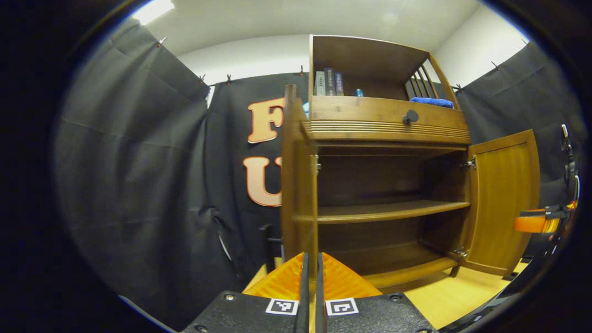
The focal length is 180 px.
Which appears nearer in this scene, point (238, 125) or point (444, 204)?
point (444, 204)

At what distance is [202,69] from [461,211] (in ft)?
9.514

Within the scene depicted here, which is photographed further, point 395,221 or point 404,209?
point 395,221

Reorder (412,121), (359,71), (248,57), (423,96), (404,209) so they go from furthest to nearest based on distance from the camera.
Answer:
1. (248,57)
2. (359,71)
3. (423,96)
4. (404,209)
5. (412,121)

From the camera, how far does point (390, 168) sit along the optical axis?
0.748 m

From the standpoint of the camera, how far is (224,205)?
0.985 m

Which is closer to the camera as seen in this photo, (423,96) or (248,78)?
(423,96)

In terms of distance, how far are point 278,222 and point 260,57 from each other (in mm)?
2024

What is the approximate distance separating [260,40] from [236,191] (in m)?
2.239

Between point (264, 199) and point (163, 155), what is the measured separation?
0.620 meters

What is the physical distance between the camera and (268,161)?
0.983 m

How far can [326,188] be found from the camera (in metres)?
0.771

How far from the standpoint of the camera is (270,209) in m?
0.972

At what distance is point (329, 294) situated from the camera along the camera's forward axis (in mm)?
66

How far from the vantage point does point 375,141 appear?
436 mm

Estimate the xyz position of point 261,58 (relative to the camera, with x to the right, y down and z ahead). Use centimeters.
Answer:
(-45.5, -146.5, 172.4)

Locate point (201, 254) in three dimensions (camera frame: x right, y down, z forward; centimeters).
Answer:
(-53.7, 54.1, 76.0)

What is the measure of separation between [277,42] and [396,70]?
5.874 feet

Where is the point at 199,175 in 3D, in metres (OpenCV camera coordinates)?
(-0.559, 0.055, 0.910)

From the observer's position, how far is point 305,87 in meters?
1.012

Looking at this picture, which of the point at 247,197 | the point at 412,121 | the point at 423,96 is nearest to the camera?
the point at 412,121

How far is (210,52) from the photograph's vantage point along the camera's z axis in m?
1.850

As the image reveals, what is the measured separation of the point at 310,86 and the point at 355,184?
512 millimetres
